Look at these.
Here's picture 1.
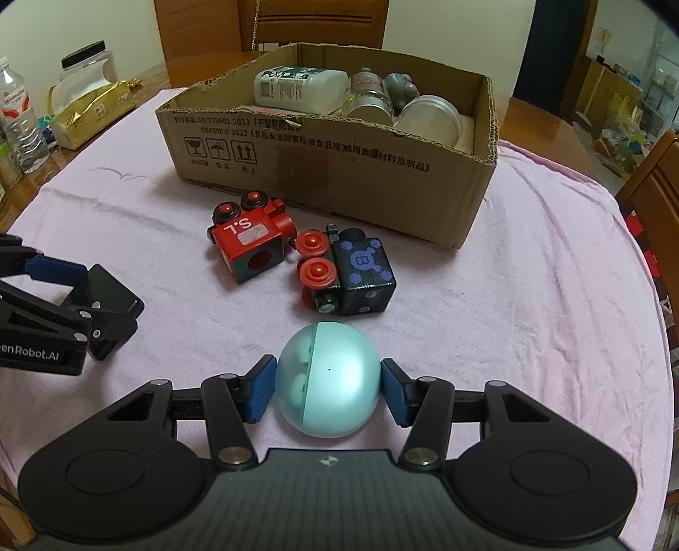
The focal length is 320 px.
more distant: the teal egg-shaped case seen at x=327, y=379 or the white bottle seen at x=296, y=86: white bottle
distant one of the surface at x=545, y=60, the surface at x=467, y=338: surface at x=545, y=60
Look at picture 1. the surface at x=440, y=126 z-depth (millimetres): 209
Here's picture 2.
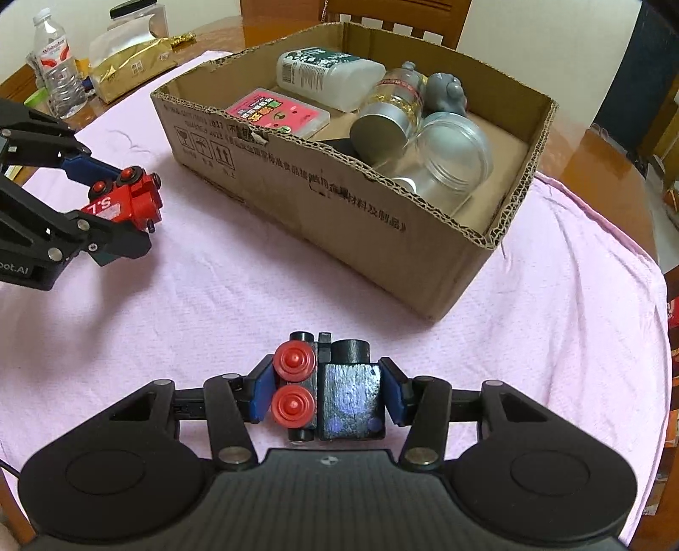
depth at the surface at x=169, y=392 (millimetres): 83
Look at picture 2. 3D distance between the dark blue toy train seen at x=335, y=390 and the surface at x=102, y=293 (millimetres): 180
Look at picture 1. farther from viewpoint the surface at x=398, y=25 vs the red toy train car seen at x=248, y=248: surface at x=398, y=25
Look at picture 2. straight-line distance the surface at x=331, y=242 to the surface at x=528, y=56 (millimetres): 1974
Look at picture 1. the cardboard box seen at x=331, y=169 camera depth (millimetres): 192
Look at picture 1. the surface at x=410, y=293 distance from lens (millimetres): 193
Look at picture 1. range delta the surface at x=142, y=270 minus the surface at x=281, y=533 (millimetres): 165
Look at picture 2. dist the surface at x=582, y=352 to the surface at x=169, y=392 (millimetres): 234
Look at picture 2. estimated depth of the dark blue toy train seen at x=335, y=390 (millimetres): 123
